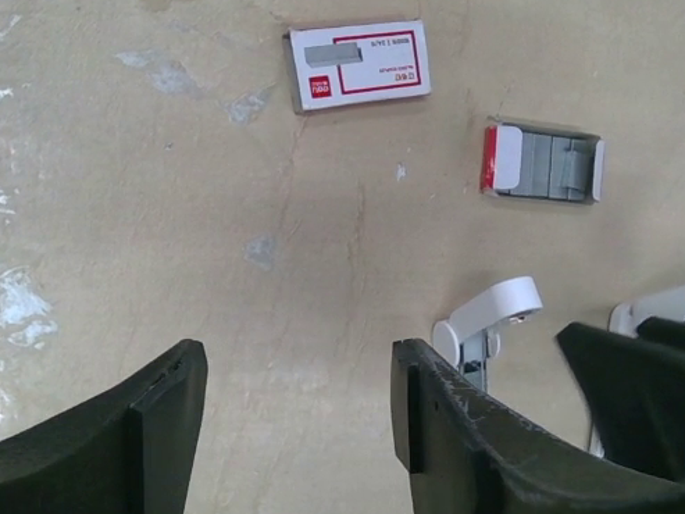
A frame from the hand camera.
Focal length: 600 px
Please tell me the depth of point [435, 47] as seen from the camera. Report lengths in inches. 12.4 inches.
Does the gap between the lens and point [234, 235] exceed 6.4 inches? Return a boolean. True
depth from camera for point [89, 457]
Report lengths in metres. 0.077 metres.
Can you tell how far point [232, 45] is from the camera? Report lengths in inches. 11.1 inches.
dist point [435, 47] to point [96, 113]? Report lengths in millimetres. 174 millimetres.
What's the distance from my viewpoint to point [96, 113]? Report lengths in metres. 0.264 metres.
